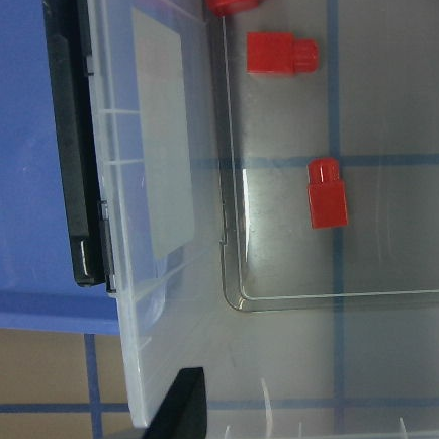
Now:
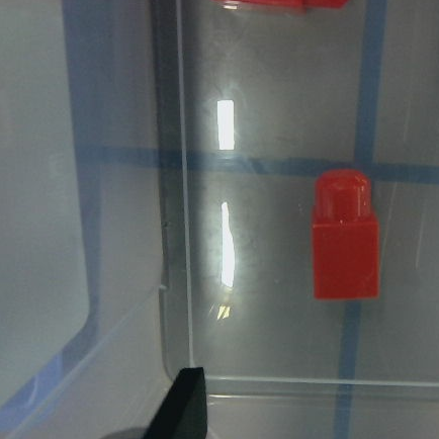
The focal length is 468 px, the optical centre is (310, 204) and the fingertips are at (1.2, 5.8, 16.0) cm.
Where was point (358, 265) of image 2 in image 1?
[335, 207]
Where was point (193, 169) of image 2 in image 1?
[238, 168]
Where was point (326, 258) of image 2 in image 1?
[316, 204]
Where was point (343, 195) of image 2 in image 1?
[322, 169]
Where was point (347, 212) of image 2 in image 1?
[325, 177]
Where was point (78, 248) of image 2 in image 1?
[190, 194]
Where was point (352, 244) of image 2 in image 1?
[330, 194]
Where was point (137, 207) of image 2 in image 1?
[209, 192]
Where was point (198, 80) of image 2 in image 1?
[239, 117]
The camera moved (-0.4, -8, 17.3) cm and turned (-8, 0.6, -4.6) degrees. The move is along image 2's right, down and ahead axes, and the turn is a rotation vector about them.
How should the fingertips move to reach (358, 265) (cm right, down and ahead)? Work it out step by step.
Same point in image 1: (335, 207)
Lens distortion: small
Without the rotation = (335, 207) rotated by (8, -0.6, 4.6) degrees = (333, 143)
Disparity in y = 143 - 265 = -122 px
Pixels from centre = 143 - 204 = -61 px
Depth = (focal length · move down - pixels from centre · move ahead) / disparity = (468 · (-8) - (-61) · 17.3) / (-122) = (-3744 - (-1055.3)) / (-122) = -2688.7 / (-122) = 22.0 cm
Right of the camera = (x - centre x) · depth / focal length = (358 - 310) · 22.0 / 468 = 2.3 cm
Down from the camera = (y - centre y) · depth / focal length = (265 - 204) · 22.0 / 468 = 2.9 cm
Offset = (right, down, depth) - fingertips = (2.3, 2.9, 22.0) - (1.2, 5.8, 16.0) = (1.1, -2.9, 6.0) cm
Between the fingers? no
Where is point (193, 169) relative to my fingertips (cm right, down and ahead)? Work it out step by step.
Same point in image 1: (238, 168)
Lens distortion: small
Without the rotation = (238, 168) rotated by (8, -0.6, 4.6) degrees = (237, 95)
Disparity in y = 95 - 169 = -74 px
Pixels from centre = 95 - 204 = -109 px
Depth = (focal length · move down - pixels from centre · move ahead) / disparity = (468 · (-8) - (-109) · 17.3) / (-74) = (-3744 - (-1885.7)) / (-74) = -1858.3 / (-74) = 25.1 cm
Right of the camera = (x - centre x) · depth / focal length = (193 - 310) · 25.1 / 468 = -6.3 cm
Down from the camera = (y - centre y) · depth / focal length = (169 - 204) · 25.1 / 468 = -1.9 cm
Offset = (right, down, depth) - fingertips = (-6.3, -1.9, 25.1) - (1.2, 5.8, 16.0) = (-7.5, -7.7, 9.1) cm
Between the fingers? no
